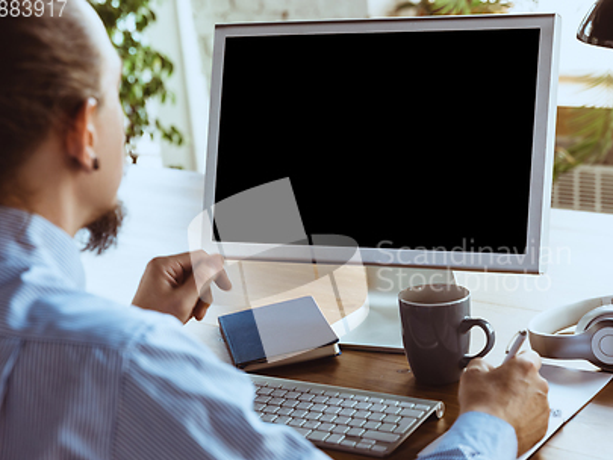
- the small notebook len (meters): 0.13
- d(the monitor stand at pixel x=383, y=307, the computer monitor at pixel x=388, y=141) (meters): 0.23
- estimated width of the computer monitor (meters): 0.42
